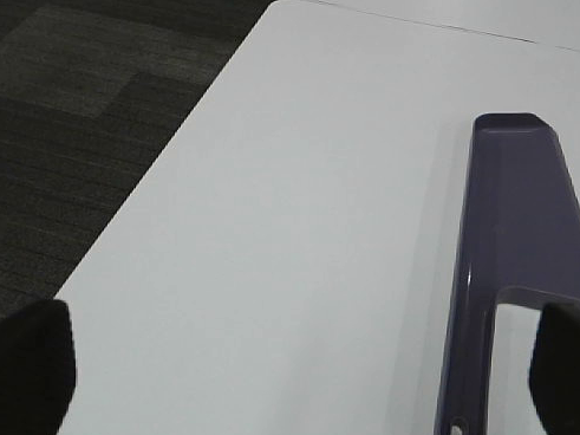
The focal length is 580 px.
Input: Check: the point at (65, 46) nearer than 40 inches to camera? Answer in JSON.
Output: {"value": false}
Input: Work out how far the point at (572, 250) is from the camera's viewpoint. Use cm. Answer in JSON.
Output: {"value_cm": 44.8}
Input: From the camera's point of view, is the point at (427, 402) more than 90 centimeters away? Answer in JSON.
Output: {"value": false}
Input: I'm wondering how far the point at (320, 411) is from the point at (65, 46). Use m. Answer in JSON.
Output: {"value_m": 1.782}
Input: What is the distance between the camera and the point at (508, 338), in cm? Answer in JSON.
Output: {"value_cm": 40.7}
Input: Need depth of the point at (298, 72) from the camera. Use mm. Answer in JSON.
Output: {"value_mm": 585}
